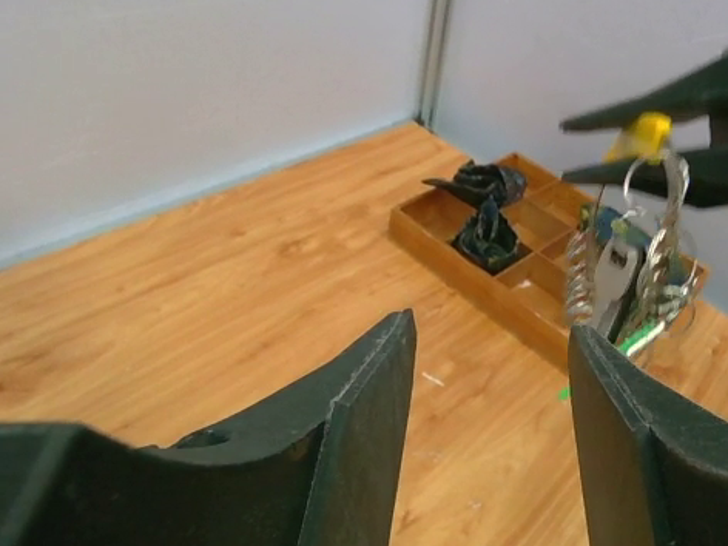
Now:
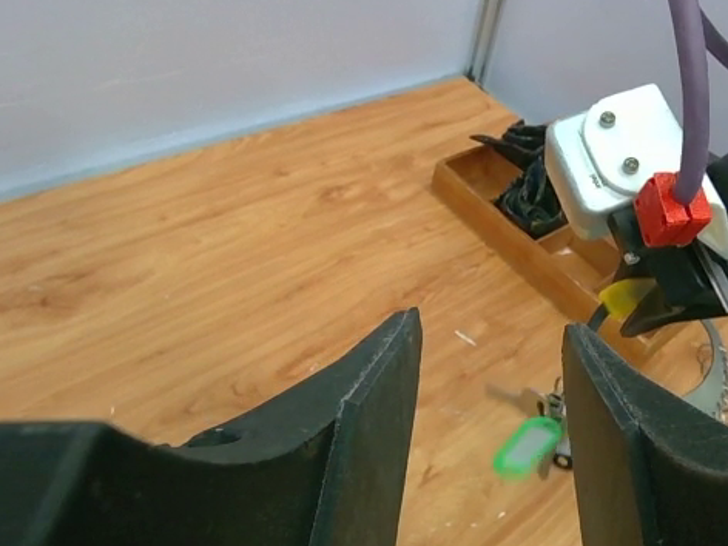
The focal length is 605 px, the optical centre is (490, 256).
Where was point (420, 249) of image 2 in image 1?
[382, 295]
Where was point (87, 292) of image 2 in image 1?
[45, 372]
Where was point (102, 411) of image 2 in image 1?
hidden
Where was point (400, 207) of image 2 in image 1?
[359, 256]
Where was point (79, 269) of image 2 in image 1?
[36, 349]
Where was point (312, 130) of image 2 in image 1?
[266, 187]
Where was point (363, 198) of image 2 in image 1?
[321, 250]
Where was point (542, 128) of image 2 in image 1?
[491, 167]
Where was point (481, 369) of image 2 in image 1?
[451, 409]
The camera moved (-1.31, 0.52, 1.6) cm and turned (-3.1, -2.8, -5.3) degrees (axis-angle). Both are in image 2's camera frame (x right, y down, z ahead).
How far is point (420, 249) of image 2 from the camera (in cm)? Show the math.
Match in image 1: (382, 295)
Lens distortion: small
Without the rotation = (382, 295) rotated by (3.1, 2.8, 5.3) degrees = (411, 253)
Disparity in x = 411 − 420 = -9 px, too small to triangulate
Depth by eye ≈ 71.4 cm
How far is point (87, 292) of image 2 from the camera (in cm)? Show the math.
Match in image 1: (45, 372)
Lens distortion: too large to triangulate
Depth by eye ≈ 56.9 cm
